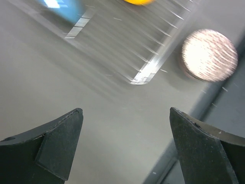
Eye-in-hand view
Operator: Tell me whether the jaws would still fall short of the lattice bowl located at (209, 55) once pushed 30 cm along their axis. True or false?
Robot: False
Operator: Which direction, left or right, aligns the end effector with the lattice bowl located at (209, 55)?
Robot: right
